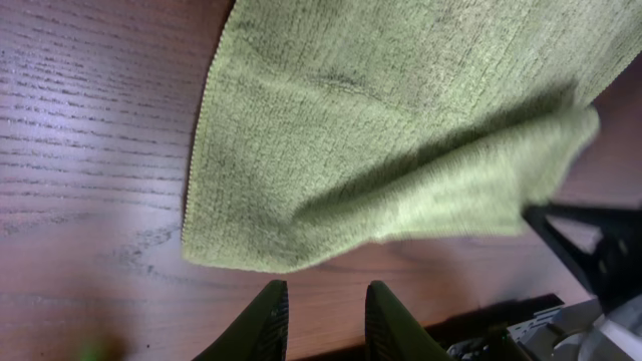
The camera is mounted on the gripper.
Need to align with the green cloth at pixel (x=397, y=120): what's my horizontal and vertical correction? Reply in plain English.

Shift it 49mm right and 14mm up.

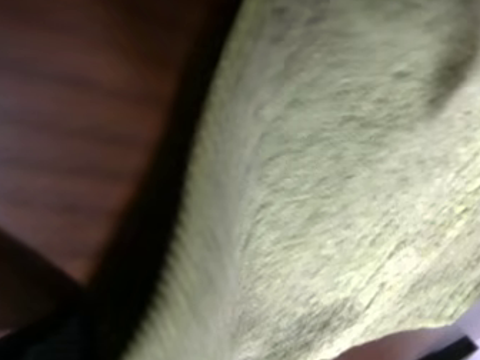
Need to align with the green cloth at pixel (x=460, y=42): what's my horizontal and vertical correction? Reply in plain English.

Shift it 42mm right and 49mm up.

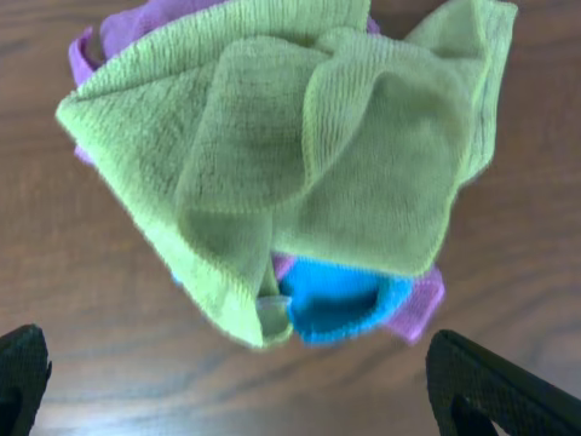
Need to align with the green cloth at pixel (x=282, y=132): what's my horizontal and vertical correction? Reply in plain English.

Shift it 19mm right and 36mm up.

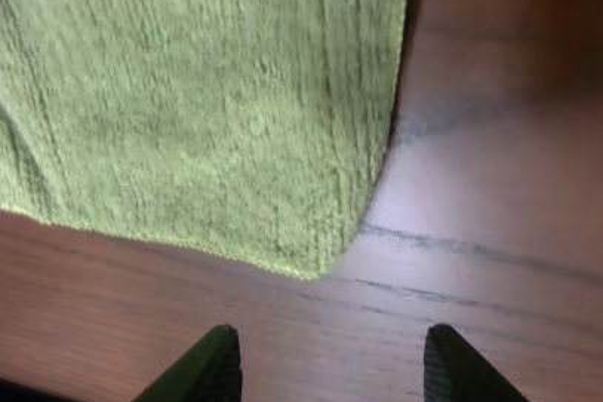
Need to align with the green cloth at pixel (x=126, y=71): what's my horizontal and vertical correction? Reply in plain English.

Shift it 68mm left and 39mm up.

